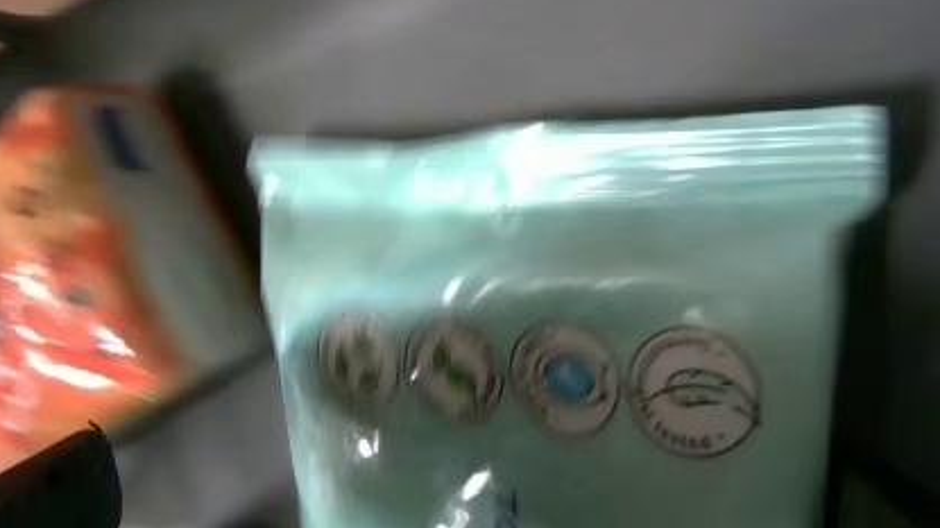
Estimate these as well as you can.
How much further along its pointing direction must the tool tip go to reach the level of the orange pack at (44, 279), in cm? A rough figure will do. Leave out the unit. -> 4
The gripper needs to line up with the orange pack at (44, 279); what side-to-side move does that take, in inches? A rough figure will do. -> 3 to the left
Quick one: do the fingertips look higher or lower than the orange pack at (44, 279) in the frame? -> lower
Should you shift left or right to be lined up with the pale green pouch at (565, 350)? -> right
